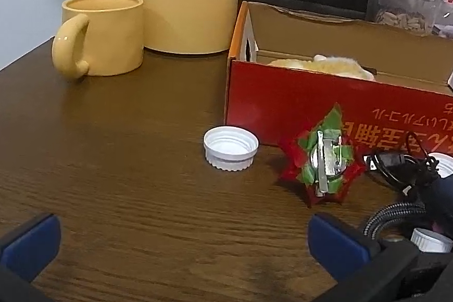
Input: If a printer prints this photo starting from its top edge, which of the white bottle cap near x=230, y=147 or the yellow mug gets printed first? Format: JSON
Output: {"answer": "the yellow mug"}
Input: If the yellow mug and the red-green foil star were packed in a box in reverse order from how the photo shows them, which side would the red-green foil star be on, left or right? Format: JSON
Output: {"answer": "left"}
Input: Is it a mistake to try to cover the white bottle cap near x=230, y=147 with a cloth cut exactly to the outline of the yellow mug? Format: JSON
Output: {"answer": "no"}
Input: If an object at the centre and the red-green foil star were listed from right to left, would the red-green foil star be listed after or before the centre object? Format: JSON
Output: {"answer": "before"}
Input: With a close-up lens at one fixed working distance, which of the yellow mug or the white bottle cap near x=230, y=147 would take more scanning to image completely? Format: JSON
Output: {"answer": "the yellow mug"}
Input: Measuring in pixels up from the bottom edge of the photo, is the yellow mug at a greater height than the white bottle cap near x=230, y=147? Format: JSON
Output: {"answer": "yes"}
